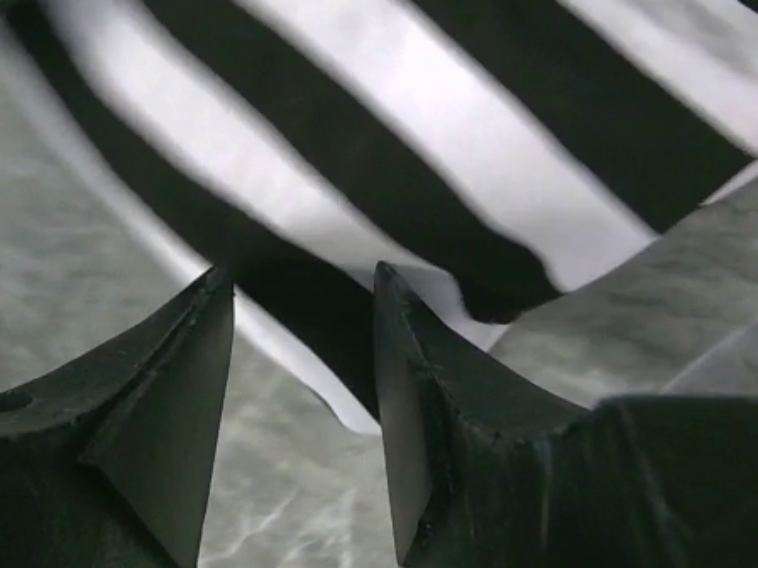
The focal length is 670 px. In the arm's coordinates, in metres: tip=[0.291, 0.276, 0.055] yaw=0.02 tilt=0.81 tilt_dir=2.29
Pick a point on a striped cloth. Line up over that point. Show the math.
Striped cloth: at (464, 41)
Where the gripper would land: (338, 261)
Offset right in the picture ≈ 0.028 m
Offset up in the picture ≈ 0.052 m
Picture right, in the arm's axes = (cos(yaw), sin(yaw)) = (cos(0.02), sin(0.02)) = (1.000, 0.020)
Picture up, in the arm's axes = (-sin(yaw), cos(yaw)) = (-0.020, 1.000)
Move = offset right * picture right + offset up * picture up = 0.028 * (1.000, 0.020) + 0.052 * (-0.020, 1.000) = (0.027, 0.053) m
Target = tip + move = (0.291, 0.276) + (0.027, 0.053) = (0.318, 0.329) m
Length of the move = sqrt(0.027^2 + 0.053^2) = 0.059 m
Lined up before the move (within 0.02 m)? 0.059 >= 0.02, so no
